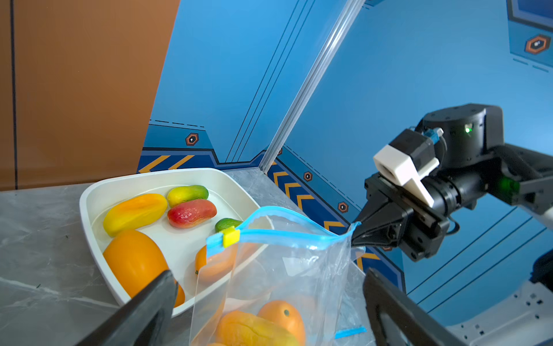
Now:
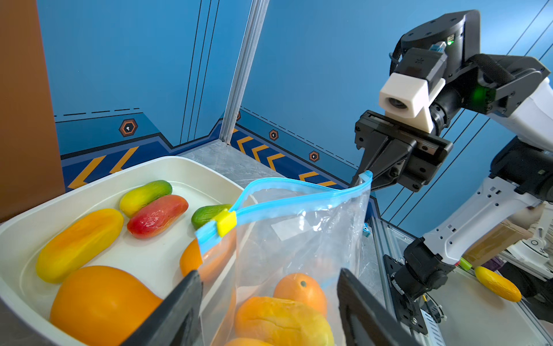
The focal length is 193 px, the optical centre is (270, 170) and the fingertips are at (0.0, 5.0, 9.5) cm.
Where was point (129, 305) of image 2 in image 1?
[151, 273]
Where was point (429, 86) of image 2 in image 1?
[416, 162]
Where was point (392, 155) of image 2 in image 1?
[388, 216]
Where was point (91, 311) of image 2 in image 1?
[126, 263]
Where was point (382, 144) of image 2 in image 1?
[381, 203]
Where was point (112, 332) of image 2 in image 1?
[135, 285]
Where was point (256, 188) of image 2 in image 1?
[263, 213]
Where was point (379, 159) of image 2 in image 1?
[375, 216]
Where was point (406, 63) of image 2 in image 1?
[398, 139]
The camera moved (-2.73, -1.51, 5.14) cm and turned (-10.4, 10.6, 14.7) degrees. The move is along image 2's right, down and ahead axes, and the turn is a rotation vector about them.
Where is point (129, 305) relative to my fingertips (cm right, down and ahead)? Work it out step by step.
Same point in image 1: (151, 273)
Lens distortion: small
Corrected for the turn = (151, 273) rotated by (10.4, -10.6, -14.7) degrees = (139, 272)
Disparity in y = 272 − 305 = -33 px
Pixels from centre = 272 − 170 = 102 px
Depth = (focal length × move down − pixels from centre × move ahead) / disparity = (193 × (-1.51) − 102 × 5.14) / (-33) = (-291.43 − 524.28) / (-33) = -815.71 / (-33) = 24.7 cm
Right of the camera ≈ -18.0 cm
Down from the camera ≈ 16.3 cm
Offset = (right, down, depth) − fingertips = (-18.0, 16.3, 24.7) − (0.0, 5.0, 9.5) = (-18.0, 11.3, 15.2) cm
Between the fingers? no
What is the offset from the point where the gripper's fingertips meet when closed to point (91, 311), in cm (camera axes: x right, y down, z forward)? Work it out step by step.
Same point in image 1: (126, 263)
Lens distortion: small
Corrected for the turn = (126, 263) rotated by (10.4, -10.6, -14.7) degrees = (107, 273)
Disparity in y = 273 − 311 = -38 px
Pixels from centre = 273 − 170 = 103 px
Depth = (focal length × move down − pixels from centre × move ahead) / disparity = (193 × (-1.51) − 103 × 5.14) / (-38) = (-291.43 − 529.42) / (-38) = -820.85 / (-38) = 21.6 cm
Right of the camera ≈ -20.1 cm
Down from the camera ≈ 14.9 cm
Offset = (right, down, depth) − fingertips = (-20.1, 14.9, 21.6) − (0.0, 5.0, 9.5) = (-20.1, 9.9, 12.1) cm
Between the fingers? no
